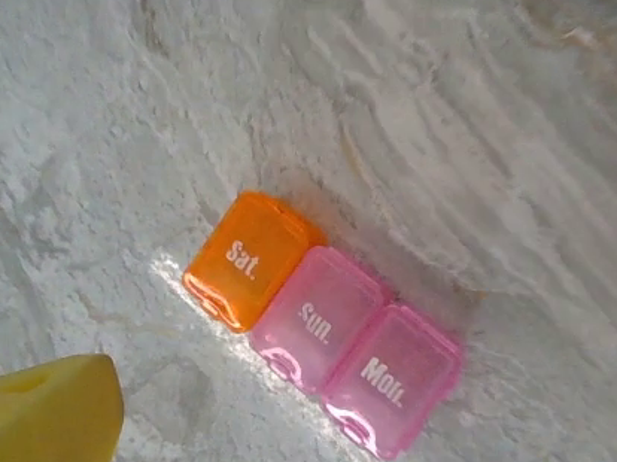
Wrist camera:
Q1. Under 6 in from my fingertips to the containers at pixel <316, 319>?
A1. yes

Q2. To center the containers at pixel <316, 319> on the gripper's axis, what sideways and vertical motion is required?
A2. left: 0.7 in, down: 1.9 in

